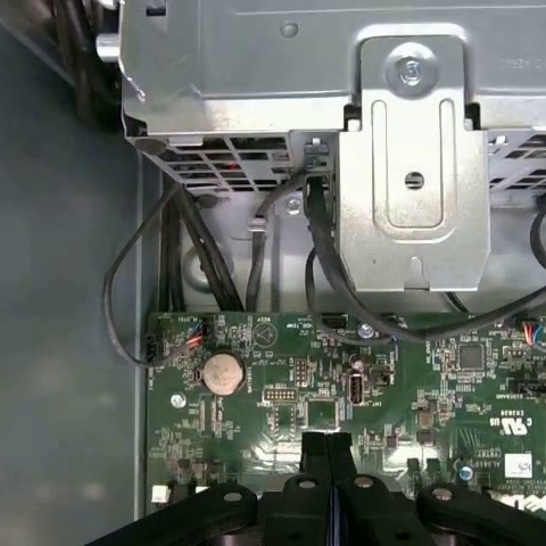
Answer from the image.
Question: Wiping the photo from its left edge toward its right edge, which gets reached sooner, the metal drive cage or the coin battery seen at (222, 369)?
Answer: The coin battery

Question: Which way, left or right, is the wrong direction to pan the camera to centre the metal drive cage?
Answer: Left

